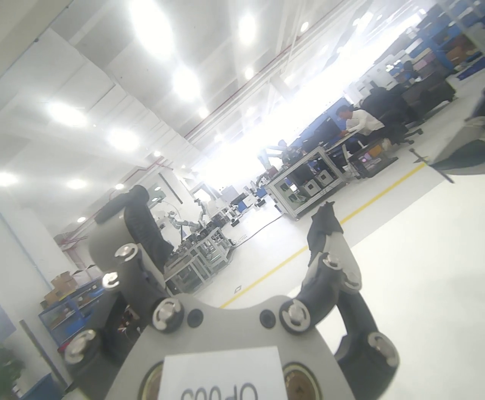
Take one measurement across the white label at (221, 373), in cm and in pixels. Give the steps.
Real size ~ 3.6 cm
Edge pixels: (162, 373), (282, 373)
Size in pixels = 282 - 162 = 120 px
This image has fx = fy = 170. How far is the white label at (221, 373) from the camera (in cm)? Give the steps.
Distance from the camera = focal length * real size / size in pixels = 170 * 3.6 / 120 = 5.1 cm
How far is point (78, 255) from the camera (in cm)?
563.5
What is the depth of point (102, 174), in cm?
498.7
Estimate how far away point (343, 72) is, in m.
5.473
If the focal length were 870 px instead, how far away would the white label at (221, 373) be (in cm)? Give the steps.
Distance from the camera = focal length * real size / size in pixels = 870 * 3.6 / 120 = 26.1 cm
